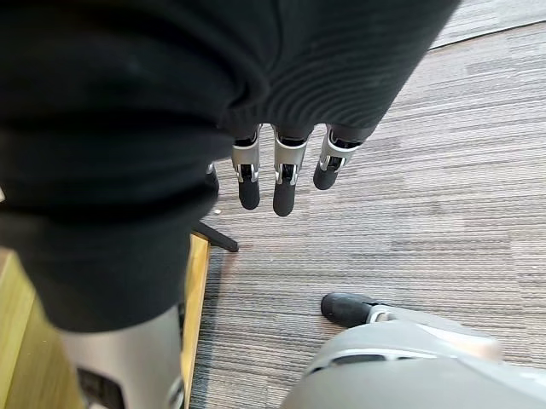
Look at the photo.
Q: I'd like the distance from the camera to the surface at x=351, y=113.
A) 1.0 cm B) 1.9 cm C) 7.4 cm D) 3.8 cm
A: C
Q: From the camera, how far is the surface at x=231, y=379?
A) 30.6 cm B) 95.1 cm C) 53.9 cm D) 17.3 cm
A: C
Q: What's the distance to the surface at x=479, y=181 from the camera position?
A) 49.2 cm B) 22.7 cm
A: A
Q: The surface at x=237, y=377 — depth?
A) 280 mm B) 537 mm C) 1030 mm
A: B
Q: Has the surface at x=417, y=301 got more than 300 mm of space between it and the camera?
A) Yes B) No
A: A
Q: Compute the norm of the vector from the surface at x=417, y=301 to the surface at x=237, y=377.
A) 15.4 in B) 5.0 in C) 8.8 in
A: A
